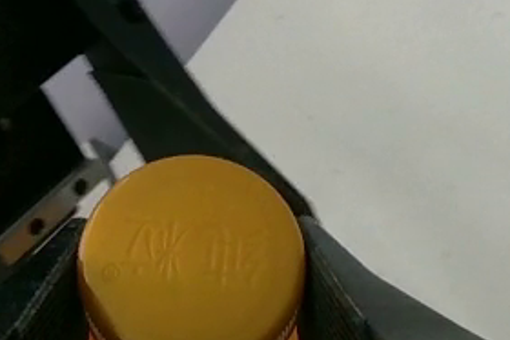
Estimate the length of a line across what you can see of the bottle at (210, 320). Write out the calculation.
Actual span ~ 3.4 cm
Edges: (88, 320), (294, 320)
Apparent span = 294 - 88 = 206 px
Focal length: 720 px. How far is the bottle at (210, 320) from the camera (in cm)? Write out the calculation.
Depth = focal length * actual span / apparent span = 720 * 3.4 / 206 = 11.9 cm
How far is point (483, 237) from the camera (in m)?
0.412
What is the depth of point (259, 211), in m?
0.127
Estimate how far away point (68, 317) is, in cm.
11.4
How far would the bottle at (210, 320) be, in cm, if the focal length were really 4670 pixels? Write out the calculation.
Depth = focal length * actual span / apparent span = 4670 * 3.4 / 206 = 77.1 cm
